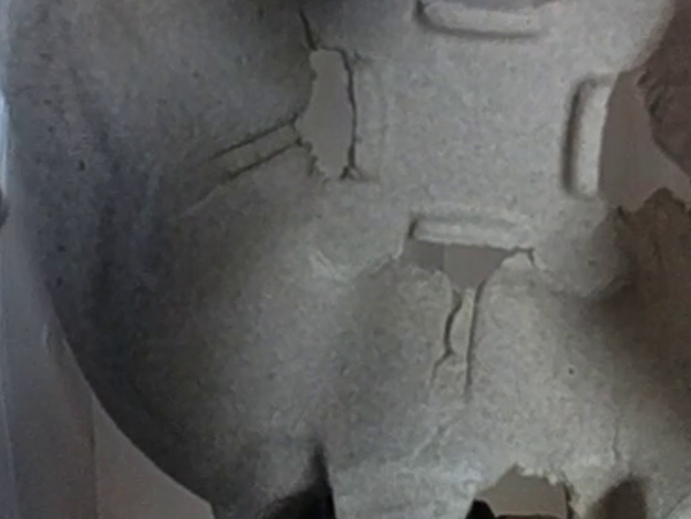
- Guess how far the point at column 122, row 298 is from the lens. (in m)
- Close to 0.081 meters.
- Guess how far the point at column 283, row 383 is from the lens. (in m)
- Close to 0.093 meters.
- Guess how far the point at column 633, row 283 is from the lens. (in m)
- Close to 0.090 meters.
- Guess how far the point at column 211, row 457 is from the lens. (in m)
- Close to 0.091 meters.
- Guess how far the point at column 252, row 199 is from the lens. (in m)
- Close to 0.088 meters.
